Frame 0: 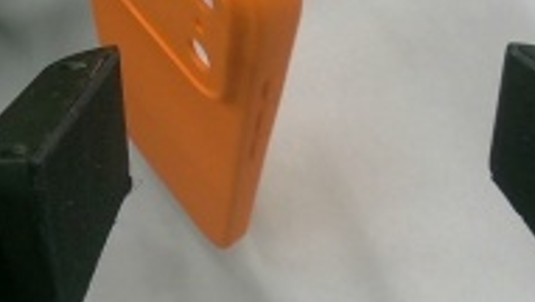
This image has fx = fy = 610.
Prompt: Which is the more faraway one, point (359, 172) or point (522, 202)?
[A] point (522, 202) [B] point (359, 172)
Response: [B]

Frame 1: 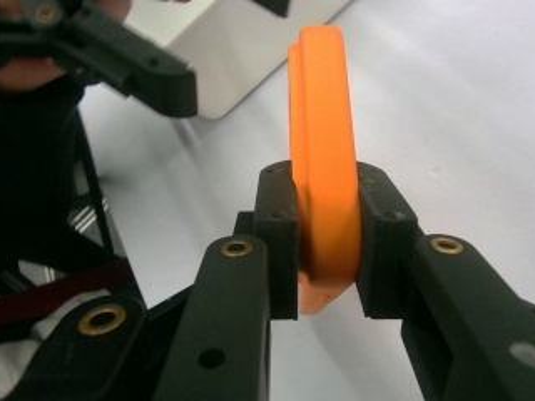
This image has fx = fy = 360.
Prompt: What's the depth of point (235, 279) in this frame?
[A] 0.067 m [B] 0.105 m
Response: [A]

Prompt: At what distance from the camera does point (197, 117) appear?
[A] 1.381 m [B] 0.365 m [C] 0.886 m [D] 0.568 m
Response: [B]

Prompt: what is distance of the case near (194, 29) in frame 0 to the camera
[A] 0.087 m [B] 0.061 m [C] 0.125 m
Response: [C]

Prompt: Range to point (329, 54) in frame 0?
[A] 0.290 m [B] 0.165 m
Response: [A]

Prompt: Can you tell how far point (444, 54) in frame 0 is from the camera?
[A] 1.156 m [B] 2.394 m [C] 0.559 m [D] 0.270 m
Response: [D]

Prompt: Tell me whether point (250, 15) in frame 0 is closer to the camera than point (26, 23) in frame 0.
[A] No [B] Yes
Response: [B]

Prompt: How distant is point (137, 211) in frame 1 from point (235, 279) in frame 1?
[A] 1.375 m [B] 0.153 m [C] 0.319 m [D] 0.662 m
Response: [C]

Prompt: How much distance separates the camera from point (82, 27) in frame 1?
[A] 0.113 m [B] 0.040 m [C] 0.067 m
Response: [A]

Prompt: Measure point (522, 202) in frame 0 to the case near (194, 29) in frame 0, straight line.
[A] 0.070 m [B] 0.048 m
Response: [A]

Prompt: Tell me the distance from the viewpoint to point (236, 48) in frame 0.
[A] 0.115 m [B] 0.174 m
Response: [A]

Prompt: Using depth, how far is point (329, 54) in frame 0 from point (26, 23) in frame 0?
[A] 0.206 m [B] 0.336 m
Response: [A]

